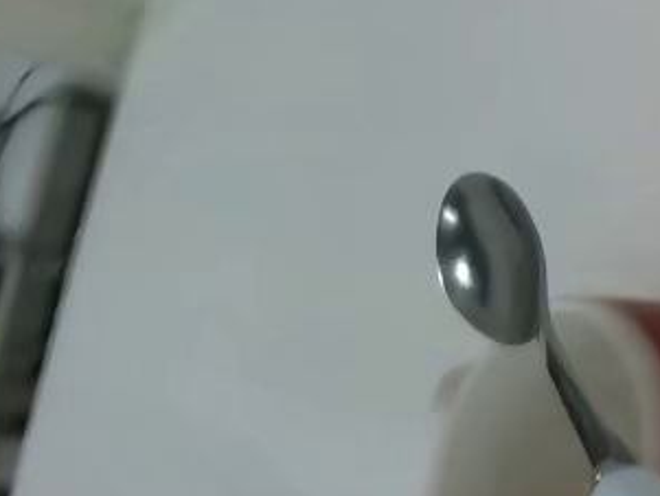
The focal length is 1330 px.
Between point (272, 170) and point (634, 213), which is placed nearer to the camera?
point (634, 213)

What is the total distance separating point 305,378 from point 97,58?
0.40 metres

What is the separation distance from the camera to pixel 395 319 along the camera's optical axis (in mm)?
510

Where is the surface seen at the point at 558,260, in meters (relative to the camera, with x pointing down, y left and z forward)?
(0.004, -0.072, 0.436)

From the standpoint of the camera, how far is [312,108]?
2.015 ft

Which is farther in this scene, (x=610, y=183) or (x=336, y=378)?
(x=336, y=378)

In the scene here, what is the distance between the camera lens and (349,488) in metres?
0.51

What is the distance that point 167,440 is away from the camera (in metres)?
0.67

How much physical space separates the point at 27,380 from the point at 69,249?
0.461 feet

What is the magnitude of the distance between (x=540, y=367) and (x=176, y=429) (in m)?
0.39

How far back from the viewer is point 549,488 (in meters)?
0.30

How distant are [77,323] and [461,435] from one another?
55.6 cm

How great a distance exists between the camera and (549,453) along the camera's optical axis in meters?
0.30

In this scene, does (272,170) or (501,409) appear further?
(272,170)

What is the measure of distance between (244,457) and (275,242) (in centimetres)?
9.9

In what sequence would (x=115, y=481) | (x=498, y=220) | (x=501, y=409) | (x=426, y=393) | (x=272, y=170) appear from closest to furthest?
(x=498, y=220) → (x=501, y=409) → (x=426, y=393) → (x=272, y=170) → (x=115, y=481)

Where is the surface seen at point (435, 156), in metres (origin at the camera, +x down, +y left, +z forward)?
(-0.035, -0.040, 0.513)

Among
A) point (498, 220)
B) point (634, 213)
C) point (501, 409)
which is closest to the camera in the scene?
point (498, 220)

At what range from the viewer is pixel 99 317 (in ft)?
2.62

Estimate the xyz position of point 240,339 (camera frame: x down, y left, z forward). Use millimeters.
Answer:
(43, 42, 624)

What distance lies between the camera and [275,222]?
0.62 metres

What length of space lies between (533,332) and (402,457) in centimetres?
28.0

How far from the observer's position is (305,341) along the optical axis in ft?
1.86
